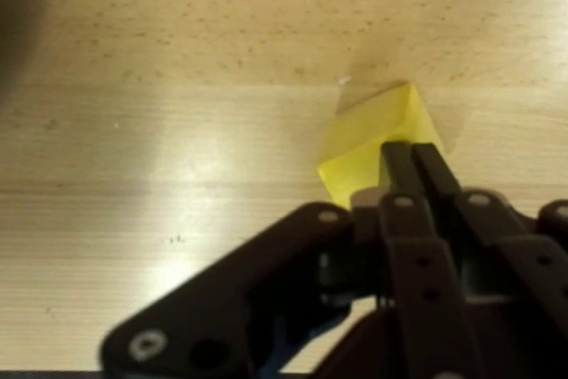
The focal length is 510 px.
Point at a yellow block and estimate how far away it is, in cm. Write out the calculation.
Pixel: (352, 148)
Edge pixels: (318, 174), (427, 111)
Apparent size = √((427 - 318)² + (174 - 111)²) = 126 px
True size ≈ 4.6 cm
Depth = focal length · true size / apparent size = 510 · 4.6 / 126 = 18.6 cm
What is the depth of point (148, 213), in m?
0.224
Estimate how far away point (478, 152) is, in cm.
20.9
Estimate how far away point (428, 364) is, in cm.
6.9
